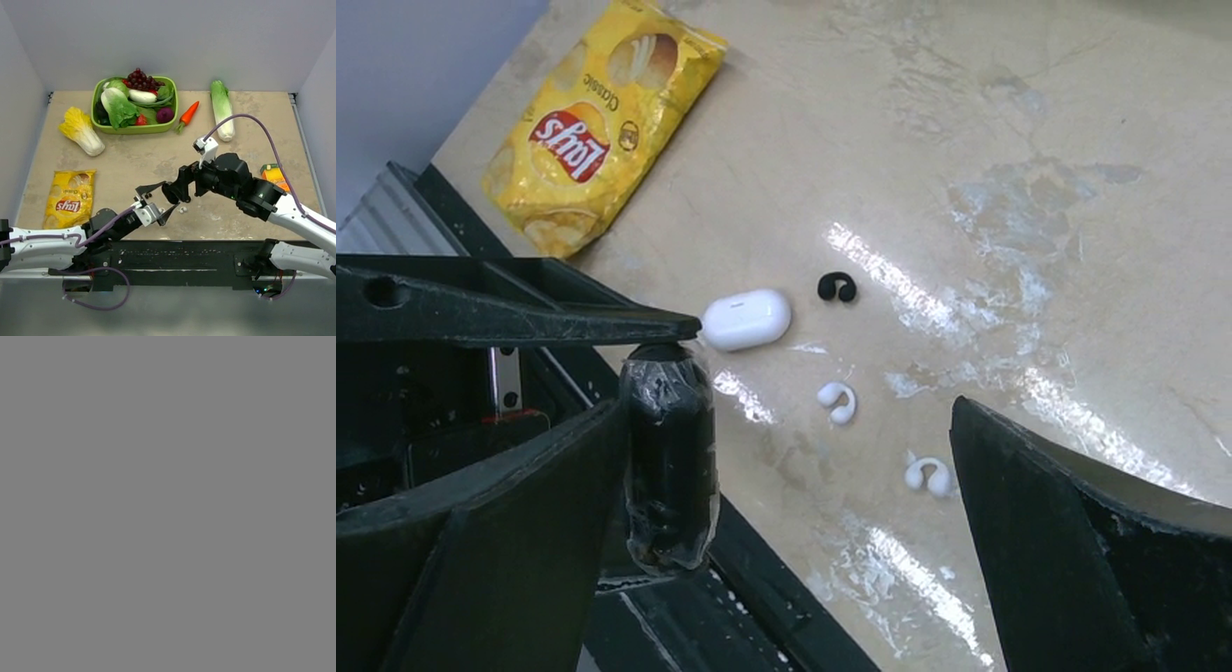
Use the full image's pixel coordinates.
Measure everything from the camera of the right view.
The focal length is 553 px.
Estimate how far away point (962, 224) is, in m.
0.369
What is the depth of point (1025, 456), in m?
0.101
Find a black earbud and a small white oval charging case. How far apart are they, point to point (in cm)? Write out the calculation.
Black earbud: at (836, 287), depth ~ 38.6 cm
Small white oval charging case: at (745, 317), depth ~ 38.4 cm
Difference across the image ~ 6.7 cm
Depth difference = 38.6 - 38.4 = 0.2 cm
Straight-line distance = sqrt(difference across the image**2 + depth difference**2) = sqrt(6.7**2 + 0.2**2) = 6.7 cm
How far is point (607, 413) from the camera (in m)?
0.130
